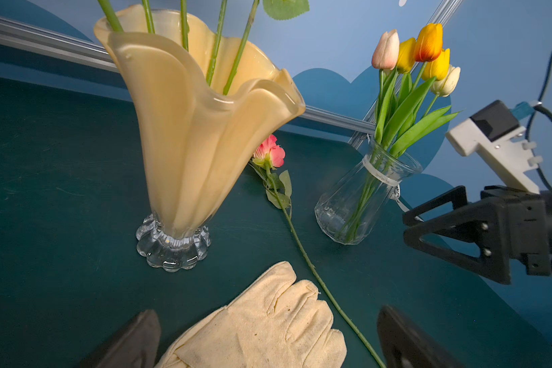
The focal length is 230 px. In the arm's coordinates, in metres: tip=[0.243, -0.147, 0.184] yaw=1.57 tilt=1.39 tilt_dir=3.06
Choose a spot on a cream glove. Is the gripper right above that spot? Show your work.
Cream glove: at (271, 329)
Spot straight below the gripper: below the image
Error right in the image ≈ 0.076 m
Error up in the image ≈ 0.060 m
Image right, in the arm's axes = (cos(yaw), sin(yaw)) = (cos(1.57), sin(1.57)) = (0.001, 1.000)
Image up, in the arm's axes = (-sin(yaw), cos(yaw)) = (-1.000, 0.001)
Move = error right × image right + error up × image up = 0.076 × (0.001, 1.000) + 0.060 × (-1.000, 0.001) = (-0.060, 0.076) m
New position = tip + move = (0.243, -0.147) + (-0.060, 0.076) = (0.183, -0.071) m
Length of the move = √((-0.060)² + 0.076²) = 0.097 m
Lined up (within 0.02 m)? 0.097 ≥ 0.02, so no
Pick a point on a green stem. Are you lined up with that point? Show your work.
Green stem: at (211, 63)
Spot straight below the gripper: below the image
Error right in the image ≈ -0.069 m
Error up in the image ≈ 0.189 m
Image right, in the arm's axes = (cos(yaw), sin(yaw)) = (cos(1.57), sin(1.57)) = (0.001, 1.000)
Image up, in the arm's axes = (-sin(yaw), cos(yaw)) = (-1.000, 0.001)
Move = error right × image right + error up × image up = -0.069 × (0.001, 1.000) + 0.189 × (-1.000, 0.001) = (-0.189, -0.069) m
New position = tip + move = (0.243, -0.147) + (-0.189, -0.069) = (0.054, -0.216) m
Length of the move = √((-0.189)² + (-0.069)²) = 0.201 m
Lined up (within 0.02 m)? 0.201 ≥ 0.02, so no
